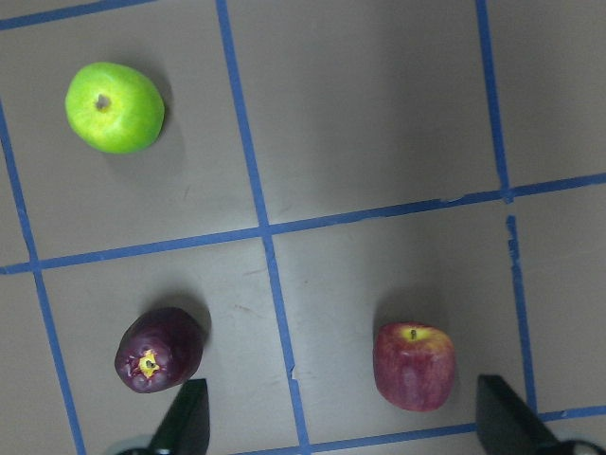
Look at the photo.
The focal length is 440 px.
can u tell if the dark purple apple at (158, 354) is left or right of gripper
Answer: To bring the tool in line with the dark purple apple at (158, 354), nudge it left.
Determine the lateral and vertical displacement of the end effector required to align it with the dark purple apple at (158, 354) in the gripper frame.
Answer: The in-plane displacement from the gripper axis to the dark purple apple at (158, 354) amounts to 142 millimeters left and 76 millimeters down.
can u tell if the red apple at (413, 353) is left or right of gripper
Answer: To bring the tool in line with the red apple at (413, 353), nudge it right.
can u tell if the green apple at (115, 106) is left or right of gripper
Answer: To bring the tool in line with the green apple at (115, 106), nudge it left.
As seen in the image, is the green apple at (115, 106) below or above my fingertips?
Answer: The green apple at (115, 106) appears above the fingertips in the image.
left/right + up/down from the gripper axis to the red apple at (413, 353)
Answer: The in-plane displacement from the gripper axis to the red apple at (413, 353) amounts to 79 millimeters right and 75 millimeters down.
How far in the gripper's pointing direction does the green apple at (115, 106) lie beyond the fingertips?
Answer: Only counting the approach direction, the green apple at (115, 106) is forward of the fingertip plane by 216 millimeters.
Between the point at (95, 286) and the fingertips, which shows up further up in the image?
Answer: In the image, the point at (95, 286) appears further up.
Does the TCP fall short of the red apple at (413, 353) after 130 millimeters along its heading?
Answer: yes
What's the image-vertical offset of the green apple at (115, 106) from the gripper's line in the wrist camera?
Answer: Relative to where the jaws point in the wrist view, the green apple at (115, 106) is 135 millimeters up.
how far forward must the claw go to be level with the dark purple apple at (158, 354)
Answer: Along where the gripper points, the separation between its tips and the dark purple apple at (158, 354) is 212 millimeters.
